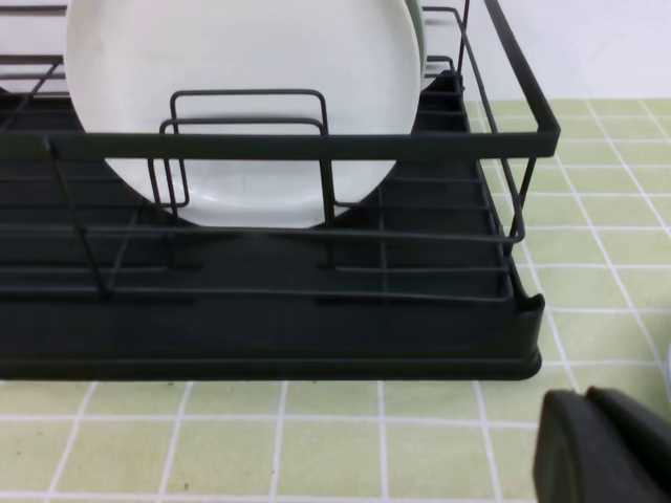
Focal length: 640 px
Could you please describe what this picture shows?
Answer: A white plate stands in a black wire dish rack on a countertop of pale green tiles, with something greenish partly visible behind the plate and a dark gripper part at the lower right.
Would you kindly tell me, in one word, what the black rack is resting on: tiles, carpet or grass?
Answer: Tiles
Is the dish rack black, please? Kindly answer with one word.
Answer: Yes
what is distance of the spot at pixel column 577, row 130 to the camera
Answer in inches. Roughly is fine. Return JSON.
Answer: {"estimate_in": 22}
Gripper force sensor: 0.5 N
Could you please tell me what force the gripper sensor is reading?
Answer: 0.5 N
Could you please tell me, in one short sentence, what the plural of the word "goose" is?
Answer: The plural of "goose" is "geese".
